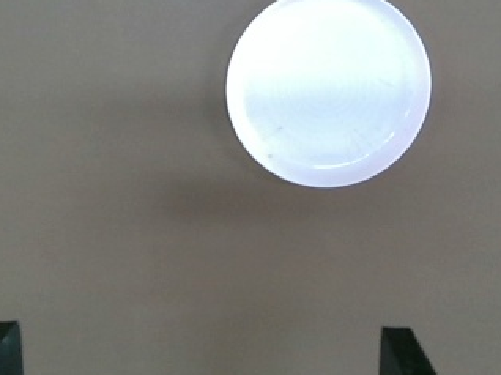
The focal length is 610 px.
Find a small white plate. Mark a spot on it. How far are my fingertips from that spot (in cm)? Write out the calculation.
Where the fingertips would meet: pixel (206, 341), depth ≈ 16.4 cm
Small white plate: pixel (328, 84), depth ≈ 56.7 cm
Ahead = object depth − fingertip depth = 56.7 − 16.4 = 40.3 cm
Right of the fingertips ≈ 8.7 cm
Down from the fingertips ≈ -9.2 cm
Straight-line distance = √(ahead² + right² + down²) = √(40.3² + 8.7² + (-9.2)²) = 42.2 cm
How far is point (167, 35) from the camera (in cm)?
55.7
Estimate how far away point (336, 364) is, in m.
0.632
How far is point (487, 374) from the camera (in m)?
0.638
